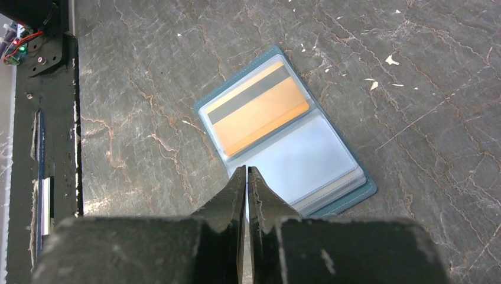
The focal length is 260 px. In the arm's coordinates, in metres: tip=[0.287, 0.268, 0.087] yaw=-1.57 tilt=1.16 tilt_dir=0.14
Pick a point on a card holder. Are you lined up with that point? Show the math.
Card holder: pixel (295, 157)
Going straight down, the gripper lands at: (275, 183)
Gap right in the picture ~ 0.020 m
Gap up in the picture ~ 0.020 m
Picture right, in the arm's axes = (cos(yaw), sin(yaw)) = (cos(-1.57), sin(-1.57)) = (0.001, -1.000)
Picture up, in the arm's axes = (-sin(yaw), cos(yaw)) = (1.000, 0.001)
Move = gap right * picture right + gap up * picture up = 0.020 * (0.001, -1.000) + 0.020 * (1.000, 0.001) = (0.020, -0.020) m
Target = tip + move = (0.287, 0.268) + (0.020, -0.020) = (0.307, 0.248) m
Distance to move = sqrt(0.020**2 + (-0.020)**2) = 0.028 m
Lined up (within 0.02 m)? 0.028 >= 0.02, so no
